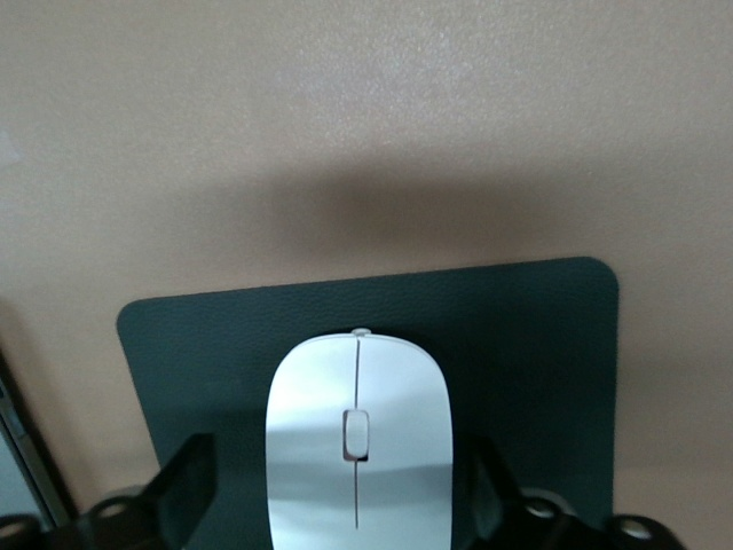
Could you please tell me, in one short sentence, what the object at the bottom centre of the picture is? It is a white computer mouse.
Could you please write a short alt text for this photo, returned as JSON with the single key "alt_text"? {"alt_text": "A white computer mouse on a dark green mat on a beige surface, with black gripper fingers at the bottom edge."}
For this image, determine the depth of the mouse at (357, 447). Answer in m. Looks like 0.137 m.
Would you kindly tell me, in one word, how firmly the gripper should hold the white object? Gently
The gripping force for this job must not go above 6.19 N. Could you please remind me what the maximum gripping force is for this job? 6.19 N
